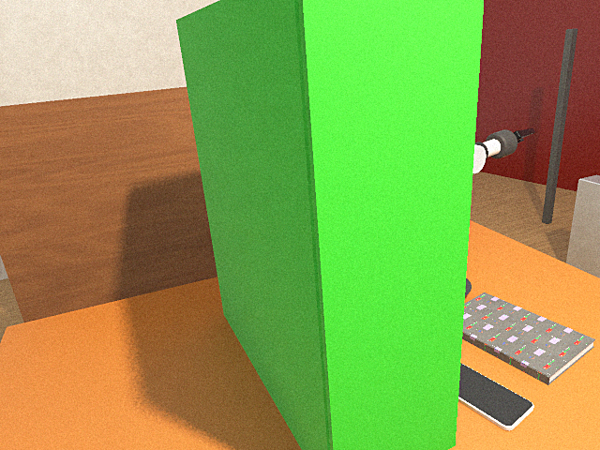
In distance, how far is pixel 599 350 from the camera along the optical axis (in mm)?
828

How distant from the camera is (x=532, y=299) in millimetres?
998

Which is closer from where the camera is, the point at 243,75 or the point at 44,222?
the point at 243,75

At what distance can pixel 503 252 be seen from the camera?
1218 millimetres

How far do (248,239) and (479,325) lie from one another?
0.512 metres

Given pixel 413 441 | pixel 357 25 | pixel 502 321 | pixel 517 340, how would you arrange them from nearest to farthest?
pixel 357 25
pixel 413 441
pixel 517 340
pixel 502 321

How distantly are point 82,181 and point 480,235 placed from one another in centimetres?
111.0

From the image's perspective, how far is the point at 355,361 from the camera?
20.61 inches

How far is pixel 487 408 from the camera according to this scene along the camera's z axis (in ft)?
2.333

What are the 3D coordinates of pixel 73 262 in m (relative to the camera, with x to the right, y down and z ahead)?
(-0.613, 0.100, 1.230)

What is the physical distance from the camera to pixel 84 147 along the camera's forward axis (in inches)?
45.30

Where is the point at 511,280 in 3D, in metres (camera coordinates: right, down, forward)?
(0.502, 0.133, 1.079)

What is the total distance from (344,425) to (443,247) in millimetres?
245

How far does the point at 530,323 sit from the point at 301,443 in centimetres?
51.6

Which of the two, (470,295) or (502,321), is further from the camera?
(470,295)

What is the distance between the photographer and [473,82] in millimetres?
472

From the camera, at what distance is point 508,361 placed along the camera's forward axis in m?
0.811
